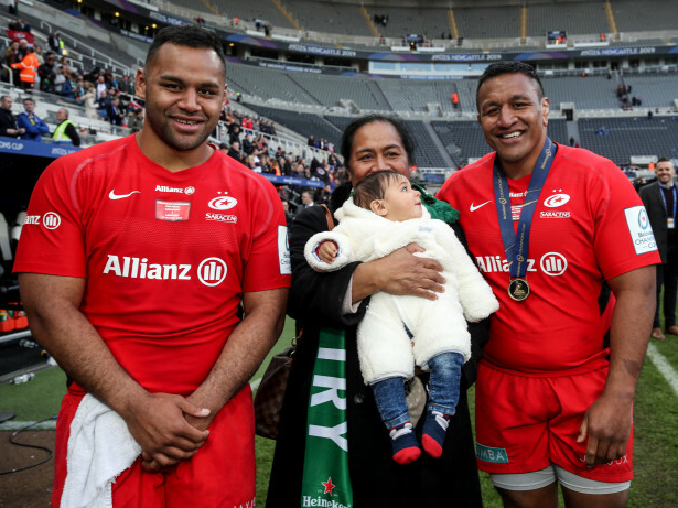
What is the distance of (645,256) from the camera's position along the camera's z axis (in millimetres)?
1686

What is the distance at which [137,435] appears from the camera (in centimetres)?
150

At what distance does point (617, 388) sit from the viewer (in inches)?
64.5

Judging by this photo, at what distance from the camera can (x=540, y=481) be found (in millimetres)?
1881

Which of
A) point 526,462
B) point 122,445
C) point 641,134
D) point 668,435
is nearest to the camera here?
point 122,445

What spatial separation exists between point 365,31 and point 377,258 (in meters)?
47.7

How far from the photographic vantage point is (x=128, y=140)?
5.78ft

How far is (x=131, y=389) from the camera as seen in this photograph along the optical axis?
5.00ft

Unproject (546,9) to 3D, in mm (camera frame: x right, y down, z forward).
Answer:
(19409, -22915, 45611)

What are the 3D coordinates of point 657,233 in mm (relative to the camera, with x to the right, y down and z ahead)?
(3742, -246, 5713)

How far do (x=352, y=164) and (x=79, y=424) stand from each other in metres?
1.40

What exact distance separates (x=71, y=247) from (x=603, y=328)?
1.90 m

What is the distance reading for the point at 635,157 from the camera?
31657 millimetres

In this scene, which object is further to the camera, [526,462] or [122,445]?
[526,462]

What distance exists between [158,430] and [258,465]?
6.36ft

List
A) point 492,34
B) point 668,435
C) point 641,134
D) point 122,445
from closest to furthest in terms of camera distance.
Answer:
point 122,445, point 668,435, point 641,134, point 492,34

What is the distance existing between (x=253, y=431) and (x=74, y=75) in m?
16.5

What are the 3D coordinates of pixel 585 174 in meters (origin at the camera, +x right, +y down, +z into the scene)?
(0.93, -0.30, 1.83)

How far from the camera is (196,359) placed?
64.9 inches

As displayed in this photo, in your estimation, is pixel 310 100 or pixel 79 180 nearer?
pixel 79 180

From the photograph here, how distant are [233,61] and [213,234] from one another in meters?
40.3

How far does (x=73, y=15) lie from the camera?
27915 millimetres

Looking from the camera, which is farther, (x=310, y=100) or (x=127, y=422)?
(x=310, y=100)
